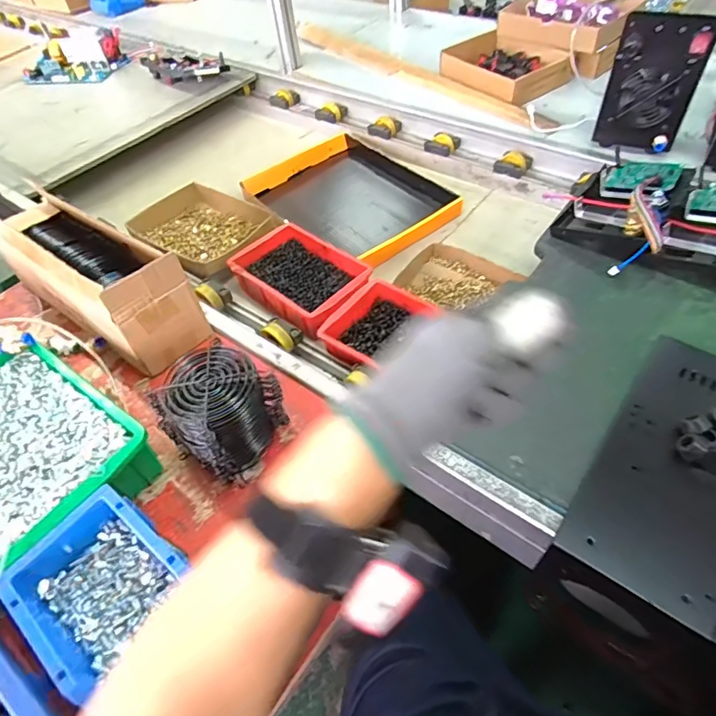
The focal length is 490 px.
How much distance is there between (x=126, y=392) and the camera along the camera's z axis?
1.962 ft

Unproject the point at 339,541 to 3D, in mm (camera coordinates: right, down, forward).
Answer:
(-9, 97, 262)

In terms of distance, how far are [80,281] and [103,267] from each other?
0.435 feet

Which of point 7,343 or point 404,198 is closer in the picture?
point 7,343

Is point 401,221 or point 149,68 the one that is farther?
point 149,68

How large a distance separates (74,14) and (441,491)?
1.835 metres

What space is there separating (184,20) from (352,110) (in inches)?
31.48

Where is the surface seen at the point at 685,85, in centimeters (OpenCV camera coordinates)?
(48.0, -40.0, 69.4)

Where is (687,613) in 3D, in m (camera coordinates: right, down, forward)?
(0.254, 0.196, 0.375)

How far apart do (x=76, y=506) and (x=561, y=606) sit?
0.497m

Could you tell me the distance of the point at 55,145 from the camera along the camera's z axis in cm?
102.7

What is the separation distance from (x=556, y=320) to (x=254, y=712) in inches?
10.28

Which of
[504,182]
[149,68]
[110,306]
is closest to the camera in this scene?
[110,306]

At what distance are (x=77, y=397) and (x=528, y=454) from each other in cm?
47.1

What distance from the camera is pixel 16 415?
520 millimetres

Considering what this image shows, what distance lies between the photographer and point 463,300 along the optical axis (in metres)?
0.716

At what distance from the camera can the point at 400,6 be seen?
4.189 ft

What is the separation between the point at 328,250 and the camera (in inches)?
29.99

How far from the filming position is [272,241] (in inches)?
31.15

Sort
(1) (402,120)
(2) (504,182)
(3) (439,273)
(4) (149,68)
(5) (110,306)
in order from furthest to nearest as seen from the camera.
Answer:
(4) (149,68), (1) (402,120), (2) (504,182), (3) (439,273), (5) (110,306)

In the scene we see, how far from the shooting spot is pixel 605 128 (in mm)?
793

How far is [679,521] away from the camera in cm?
42.1

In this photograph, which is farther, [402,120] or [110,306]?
[402,120]
